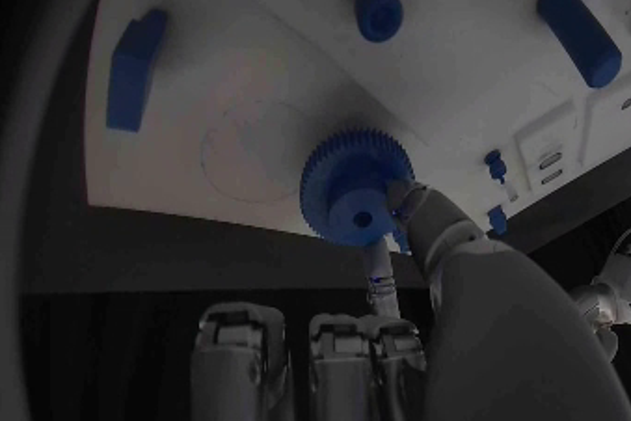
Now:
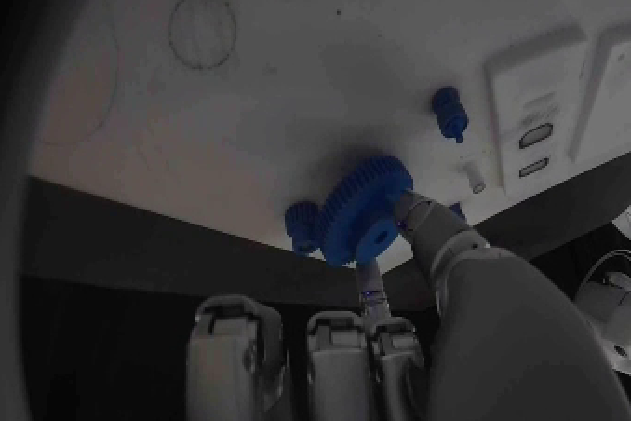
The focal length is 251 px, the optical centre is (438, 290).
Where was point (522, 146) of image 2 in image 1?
[541, 168]
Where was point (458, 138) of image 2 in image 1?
[501, 179]
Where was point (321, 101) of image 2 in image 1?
[426, 171]
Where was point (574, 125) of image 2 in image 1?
[577, 146]
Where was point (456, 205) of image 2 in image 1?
[498, 207]
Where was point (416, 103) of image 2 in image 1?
[475, 161]
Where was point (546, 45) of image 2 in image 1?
[550, 119]
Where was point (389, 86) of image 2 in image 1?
[462, 158]
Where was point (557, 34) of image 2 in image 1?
[556, 110]
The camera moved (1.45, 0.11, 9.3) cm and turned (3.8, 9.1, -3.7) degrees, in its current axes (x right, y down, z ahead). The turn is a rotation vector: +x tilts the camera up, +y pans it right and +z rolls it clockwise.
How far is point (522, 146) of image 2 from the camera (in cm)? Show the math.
Same point in image 1: (541, 168)
Lens distortion: too large to triangulate
Estimated depth: about 14.7 cm
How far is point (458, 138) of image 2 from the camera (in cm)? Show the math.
Same point in image 1: (501, 179)
Lens distortion: too large to triangulate
Estimated depth: about 10.6 cm
